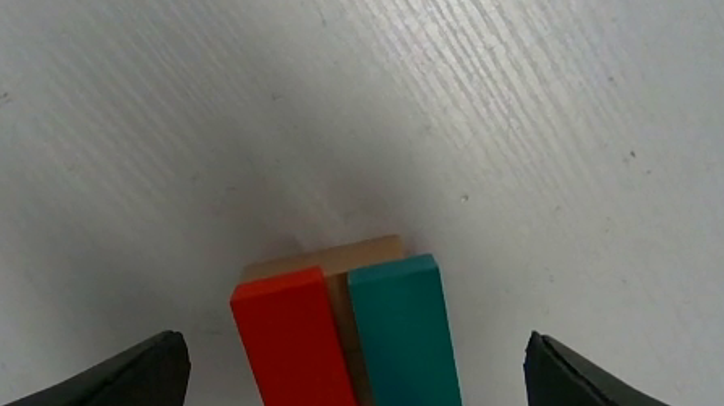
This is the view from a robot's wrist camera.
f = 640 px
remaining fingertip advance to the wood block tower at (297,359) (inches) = 0.4
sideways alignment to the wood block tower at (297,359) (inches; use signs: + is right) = -0.7
